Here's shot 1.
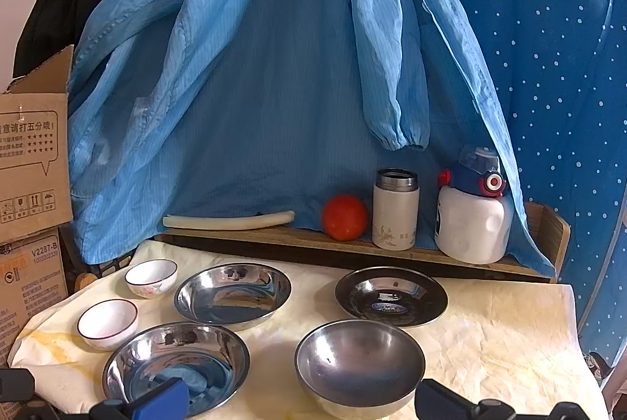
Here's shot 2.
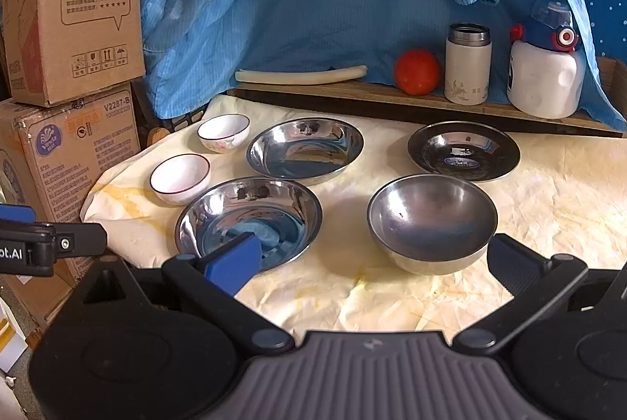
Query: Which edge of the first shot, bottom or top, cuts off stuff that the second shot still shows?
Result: Bottom.
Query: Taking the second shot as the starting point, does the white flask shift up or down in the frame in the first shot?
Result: Down.
